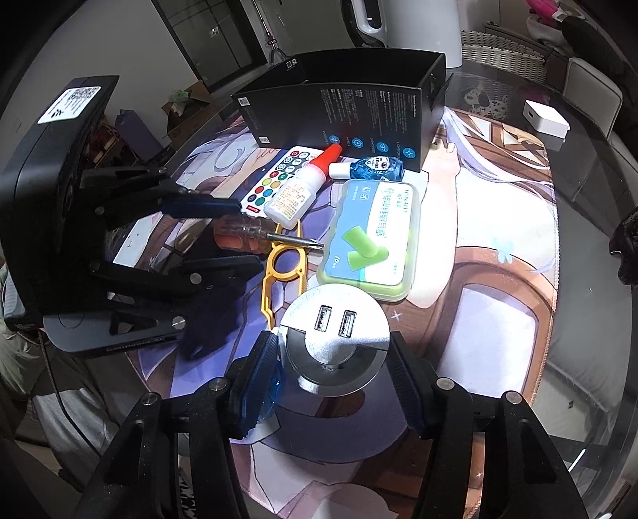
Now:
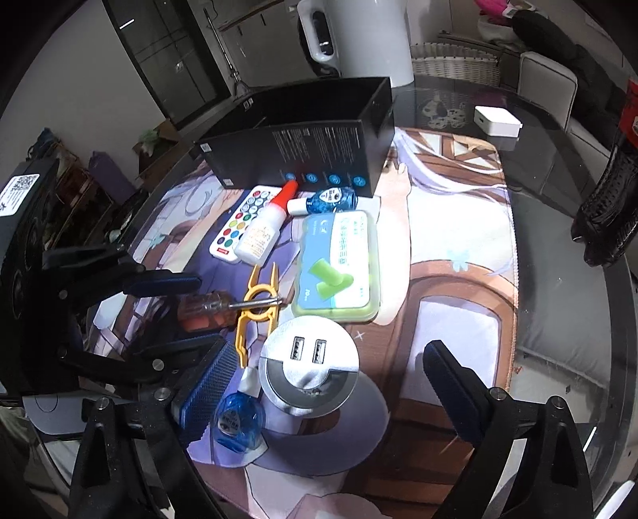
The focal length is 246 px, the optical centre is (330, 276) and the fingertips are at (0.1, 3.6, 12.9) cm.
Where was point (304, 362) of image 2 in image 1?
[329, 334]
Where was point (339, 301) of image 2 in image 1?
[369, 274]
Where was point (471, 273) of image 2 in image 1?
[514, 266]
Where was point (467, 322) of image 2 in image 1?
[506, 318]
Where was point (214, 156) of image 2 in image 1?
[252, 111]
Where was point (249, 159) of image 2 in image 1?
[290, 116]
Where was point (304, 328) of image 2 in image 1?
[333, 297]
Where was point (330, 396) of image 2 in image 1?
[355, 375]
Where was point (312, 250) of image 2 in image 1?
[349, 216]
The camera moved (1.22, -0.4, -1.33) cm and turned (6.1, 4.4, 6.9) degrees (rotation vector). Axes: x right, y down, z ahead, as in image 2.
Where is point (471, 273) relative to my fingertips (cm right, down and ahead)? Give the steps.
In image 1: (514, 266)
Lens distortion: too large to triangulate
Depth ≈ 14.8 cm
Right of the camera ≈ 9.6 cm
Down from the camera ≈ -0.2 cm
From the fingertips = (right, down, depth) - fingertips = (9.6, -0.2, 14.8) - (0.1, 3.6, 12.9) = (9.5, -3.8, 1.9) cm
If I closed now, would that point be between the fingertips? no
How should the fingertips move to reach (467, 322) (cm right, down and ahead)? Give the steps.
In image 1: (506, 318)
Lens distortion: too large to triangulate
Depth ≈ 13.4 cm
Right of the camera ≈ 8.6 cm
Down from the camera ≈ 2.9 cm
From the fingertips = (right, down, depth) - fingertips = (8.6, 2.9, 13.4) - (0.1, 3.6, 12.9) = (8.5, -0.7, 0.5) cm
If I closed now, would that point be between the fingertips? no
